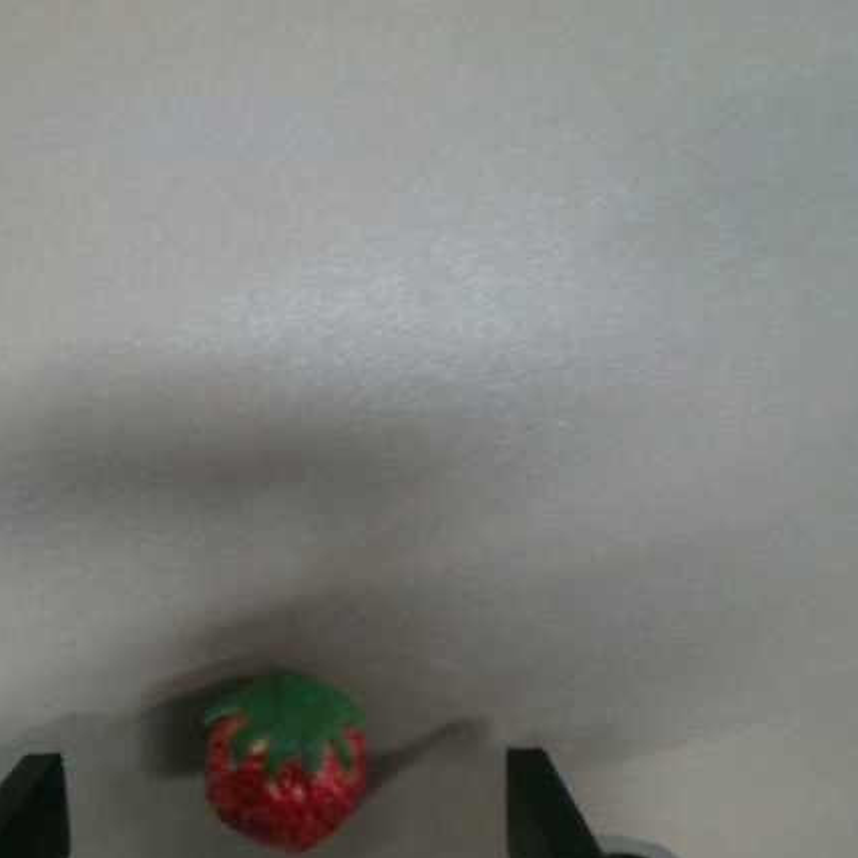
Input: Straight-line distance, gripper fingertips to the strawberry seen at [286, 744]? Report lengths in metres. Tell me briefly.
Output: Distance from the claw tips to the strawberry seen at [286, 744] is estimated at 0.025 m.
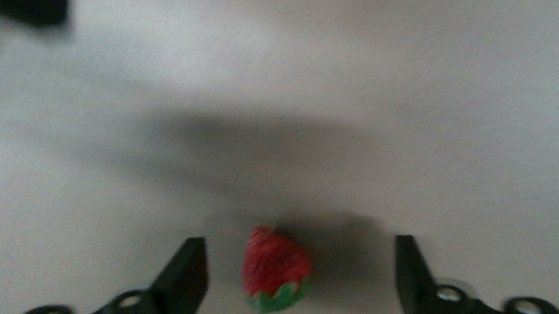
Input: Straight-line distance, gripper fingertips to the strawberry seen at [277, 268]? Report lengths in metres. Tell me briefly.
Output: Distance from the claw tips to the strawberry seen at [277, 268] is estimated at 0.015 m.
